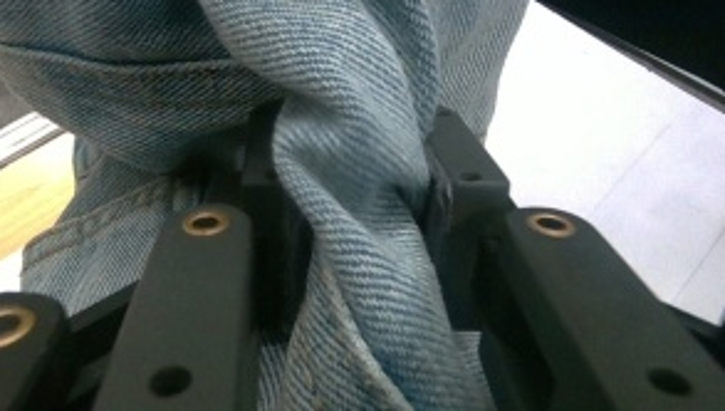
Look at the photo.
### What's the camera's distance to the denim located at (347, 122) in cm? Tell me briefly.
Roughly 8.3 cm.

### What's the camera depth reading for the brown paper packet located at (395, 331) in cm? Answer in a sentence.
No brown paper packet in view, so I can't say.

